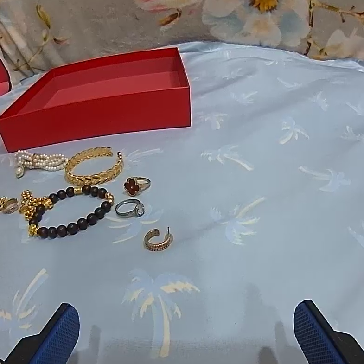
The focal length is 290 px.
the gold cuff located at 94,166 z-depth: 27.5 cm.
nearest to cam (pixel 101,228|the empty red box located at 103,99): Pixel 101,228.
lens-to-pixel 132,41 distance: 59.6 cm.
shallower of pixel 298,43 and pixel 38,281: Pixel 38,281.
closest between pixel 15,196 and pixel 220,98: Pixel 15,196.
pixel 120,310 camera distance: 14.5 cm.
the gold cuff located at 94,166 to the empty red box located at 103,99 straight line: 8.2 cm.
